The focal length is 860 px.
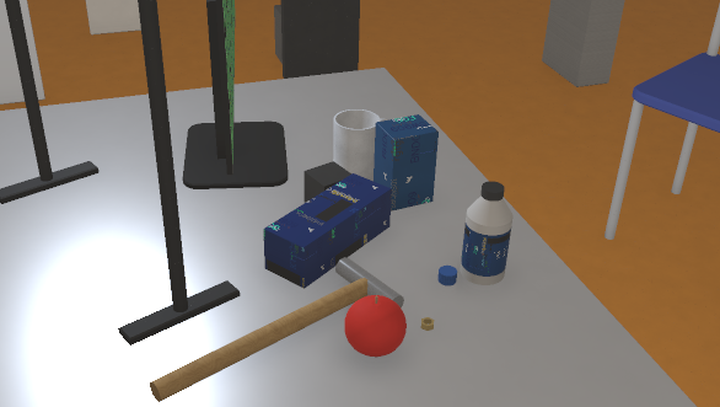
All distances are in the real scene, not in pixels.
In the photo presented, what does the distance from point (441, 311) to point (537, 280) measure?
0.157 metres

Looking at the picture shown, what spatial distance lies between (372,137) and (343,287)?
32.0 centimetres

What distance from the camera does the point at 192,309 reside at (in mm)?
1107

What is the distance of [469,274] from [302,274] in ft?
0.756

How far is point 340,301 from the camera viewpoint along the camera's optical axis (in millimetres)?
1116

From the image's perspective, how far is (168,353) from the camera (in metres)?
1.053

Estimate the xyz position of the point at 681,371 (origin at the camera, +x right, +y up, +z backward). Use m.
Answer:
(0.750, -0.393, -2.001)

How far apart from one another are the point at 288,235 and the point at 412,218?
0.809ft

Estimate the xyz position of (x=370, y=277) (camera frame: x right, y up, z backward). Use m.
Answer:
(0.014, -0.099, -1.151)

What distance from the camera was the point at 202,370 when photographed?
999 millimetres

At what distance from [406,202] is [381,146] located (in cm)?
9.6

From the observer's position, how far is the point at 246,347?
103.4 cm

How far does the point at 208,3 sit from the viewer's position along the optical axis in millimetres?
1307

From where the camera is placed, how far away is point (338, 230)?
3.895 ft

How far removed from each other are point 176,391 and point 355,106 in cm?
81.1

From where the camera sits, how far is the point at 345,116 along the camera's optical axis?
4.630ft

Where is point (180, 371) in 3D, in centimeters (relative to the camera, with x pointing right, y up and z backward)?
(-20.7, -19.3, -98.9)

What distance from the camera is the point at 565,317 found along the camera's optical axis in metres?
1.131
